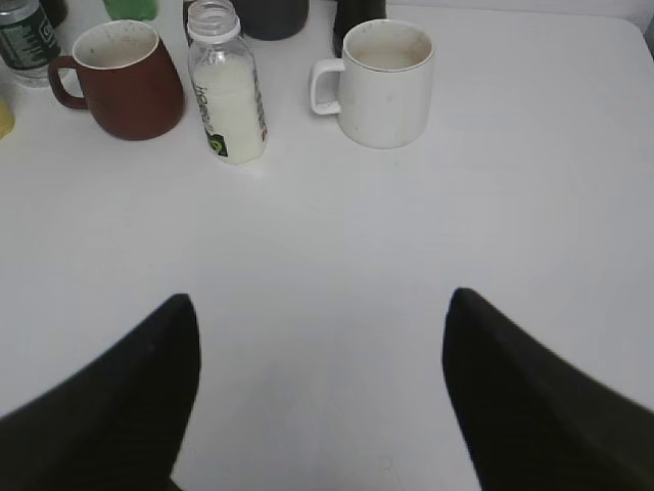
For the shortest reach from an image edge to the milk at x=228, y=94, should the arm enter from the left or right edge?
left

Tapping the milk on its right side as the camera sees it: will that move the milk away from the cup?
yes

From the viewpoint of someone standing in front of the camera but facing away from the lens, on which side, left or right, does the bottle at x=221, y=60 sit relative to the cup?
left

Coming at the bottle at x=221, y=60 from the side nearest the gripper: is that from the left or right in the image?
right

